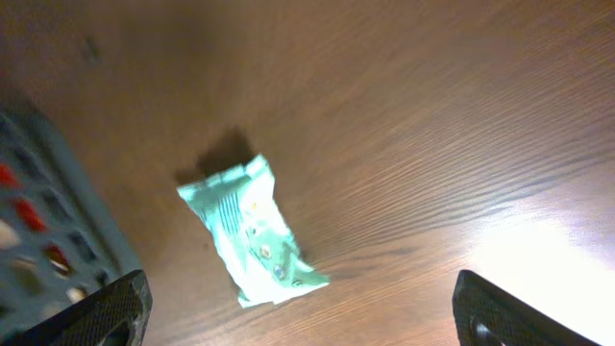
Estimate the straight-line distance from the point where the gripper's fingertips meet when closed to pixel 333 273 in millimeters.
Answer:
181

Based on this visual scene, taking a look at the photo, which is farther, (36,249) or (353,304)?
(353,304)

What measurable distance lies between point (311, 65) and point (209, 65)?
80mm

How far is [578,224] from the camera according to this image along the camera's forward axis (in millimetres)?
232

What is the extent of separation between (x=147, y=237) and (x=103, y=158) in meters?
0.08

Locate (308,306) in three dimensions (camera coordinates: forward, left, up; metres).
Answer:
(0.277, -0.004, -0.119)

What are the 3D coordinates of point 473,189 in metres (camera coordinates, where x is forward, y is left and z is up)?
(0.237, -0.129, -0.014)

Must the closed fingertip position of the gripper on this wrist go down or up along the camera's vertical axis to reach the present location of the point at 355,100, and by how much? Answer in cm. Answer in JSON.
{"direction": "up", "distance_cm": 8.9}

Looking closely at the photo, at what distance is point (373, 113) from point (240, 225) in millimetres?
127

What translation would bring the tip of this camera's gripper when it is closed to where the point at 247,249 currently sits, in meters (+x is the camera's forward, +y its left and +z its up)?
(0.121, 0.039, -0.019)

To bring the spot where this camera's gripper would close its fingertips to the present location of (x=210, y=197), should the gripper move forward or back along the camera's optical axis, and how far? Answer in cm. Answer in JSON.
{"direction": "forward", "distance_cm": 13.6}

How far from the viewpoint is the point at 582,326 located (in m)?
0.25

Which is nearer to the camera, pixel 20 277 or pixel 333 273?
pixel 20 277

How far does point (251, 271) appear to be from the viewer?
0.22 m

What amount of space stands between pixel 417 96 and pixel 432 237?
11.2cm

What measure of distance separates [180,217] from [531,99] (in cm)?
29.2

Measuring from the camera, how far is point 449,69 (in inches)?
8.74

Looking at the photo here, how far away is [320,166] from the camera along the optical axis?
249mm

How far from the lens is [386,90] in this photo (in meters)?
0.23

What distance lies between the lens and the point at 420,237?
250 mm

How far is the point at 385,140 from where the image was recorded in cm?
23.8

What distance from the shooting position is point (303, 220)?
0.26 metres

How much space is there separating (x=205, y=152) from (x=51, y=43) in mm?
158

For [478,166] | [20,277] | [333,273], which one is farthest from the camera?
[333,273]

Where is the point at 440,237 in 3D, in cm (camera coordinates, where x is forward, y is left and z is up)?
(24.8, -10.8, -5.3)

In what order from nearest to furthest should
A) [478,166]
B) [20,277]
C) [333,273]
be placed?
1. [20,277]
2. [478,166]
3. [333,273]
